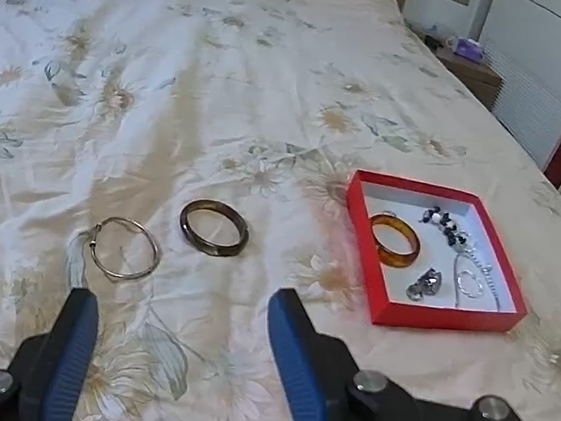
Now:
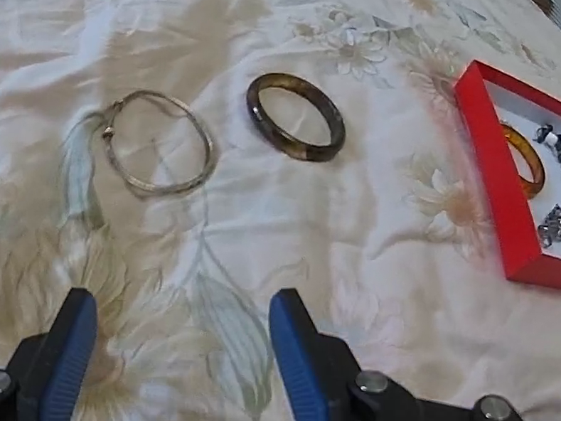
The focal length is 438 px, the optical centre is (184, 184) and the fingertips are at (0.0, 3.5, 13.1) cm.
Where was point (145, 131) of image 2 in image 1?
[115, 242]
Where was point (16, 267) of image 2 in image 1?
[42, 317]
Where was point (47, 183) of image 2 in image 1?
[58, 274]
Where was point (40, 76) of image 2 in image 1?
[50, 209]
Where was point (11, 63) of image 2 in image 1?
[30, 198]
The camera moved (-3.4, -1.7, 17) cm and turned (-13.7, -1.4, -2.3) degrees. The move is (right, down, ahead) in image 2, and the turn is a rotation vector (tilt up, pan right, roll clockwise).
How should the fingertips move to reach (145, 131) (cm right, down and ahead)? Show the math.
In image 1: (115, 242)
Lens distortion: small
Without the rotation = (115, 242) rotated by (13.7, 1.4, 2.3) degrees = (126, 134)
Shift in x = 126 - 145 = -19 px
Pixels from centre = 126 - 184 = -58 px
Depth = (focal length × move right - pixels from centre × move ahead) / shift = (438 × (-3.4) - (-58) × 17) / (-19) = (-1489.2 - (-986)) / (-19) = -503.2 / (-19) = 26.5 cm
Right of the camera = (x - centre x) × depth / focal length = (145 - 184) × 26.5 / 438 = -2.4 cm
Down from the camera = (y - centre y) × depth / focal length = (131 - 184) × 26.5 / 438 = -3.2 cm
Offset = (right, down, depth) - fingertips = (-2.4, -3.2, 26.5) - (0.0, 3.5, 13.1) = (-2.4, -6.7, 13.4) cm
If I closed now, would that point be between the fingertips? no
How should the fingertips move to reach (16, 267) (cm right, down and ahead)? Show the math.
In image 1: (42, 317)
Lens distortion: too large to triangulate
Depth ≈ 19.0 cm
Right of the camera ≈ -7.8 cm
Down from the camera ≈ 3.8 cm
Offset = (right, down, depth) - fingertips = (-7.8, 3.8, 19.0) - (0.0, 3.5, 13.1) = (-7.8, 0.3, 5.9) cm
If I closed now, would that point be between the fingertips? no
